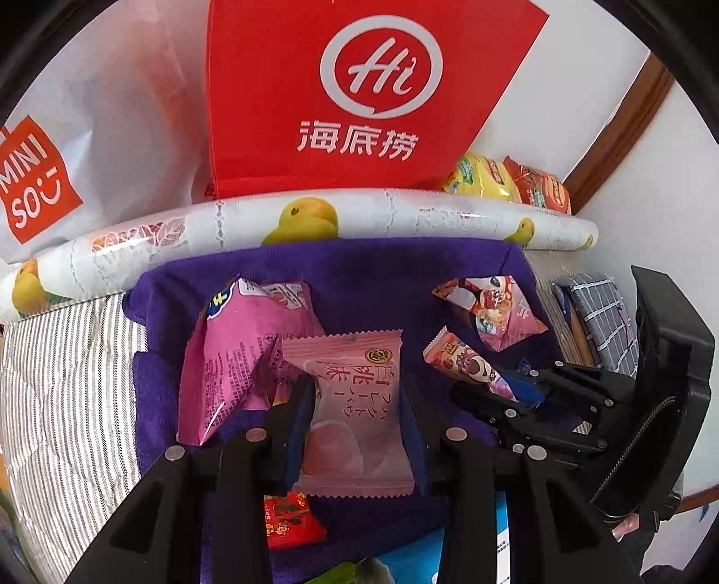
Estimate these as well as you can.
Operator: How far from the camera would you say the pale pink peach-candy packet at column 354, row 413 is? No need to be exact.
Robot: About 10 cm.
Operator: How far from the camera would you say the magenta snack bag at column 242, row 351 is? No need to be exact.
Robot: About 12 cm.
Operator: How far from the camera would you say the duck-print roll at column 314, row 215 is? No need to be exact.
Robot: About 18 cm.
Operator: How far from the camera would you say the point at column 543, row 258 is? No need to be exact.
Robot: About 35 cm.
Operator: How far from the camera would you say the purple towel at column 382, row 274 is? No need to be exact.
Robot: About 23 cm.
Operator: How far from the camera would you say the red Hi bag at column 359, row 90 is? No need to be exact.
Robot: About 14 cm.
